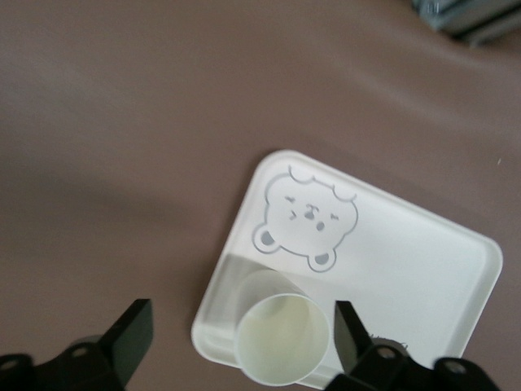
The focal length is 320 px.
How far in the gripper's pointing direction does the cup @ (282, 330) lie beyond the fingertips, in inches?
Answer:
About 5.6in along the axis.
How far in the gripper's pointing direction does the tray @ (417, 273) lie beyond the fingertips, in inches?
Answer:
About 7.1in along the axis.
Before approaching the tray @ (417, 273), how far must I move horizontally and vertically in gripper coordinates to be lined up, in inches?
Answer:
The gripper should go 7.1in right and 1.4in down.
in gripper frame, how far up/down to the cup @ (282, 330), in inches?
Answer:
Go 3.2in down.
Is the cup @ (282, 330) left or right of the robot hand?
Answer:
From what I can see, right.
